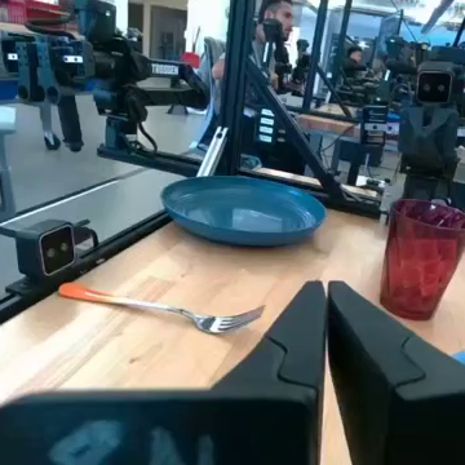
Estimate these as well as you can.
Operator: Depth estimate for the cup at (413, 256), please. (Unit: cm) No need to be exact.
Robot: Its depth is about 43 centimeters.
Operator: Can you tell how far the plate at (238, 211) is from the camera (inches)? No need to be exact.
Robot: It's roughly 27 inches from the lens.
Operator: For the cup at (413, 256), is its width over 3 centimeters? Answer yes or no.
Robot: yes
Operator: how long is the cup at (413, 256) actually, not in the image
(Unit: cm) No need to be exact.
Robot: It's 13 centimeters long.
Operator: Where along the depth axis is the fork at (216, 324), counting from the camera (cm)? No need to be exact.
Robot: Estimated at 38 centimeters.
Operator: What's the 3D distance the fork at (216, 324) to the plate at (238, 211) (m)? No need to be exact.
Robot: Somewhere around 0.32 meters.
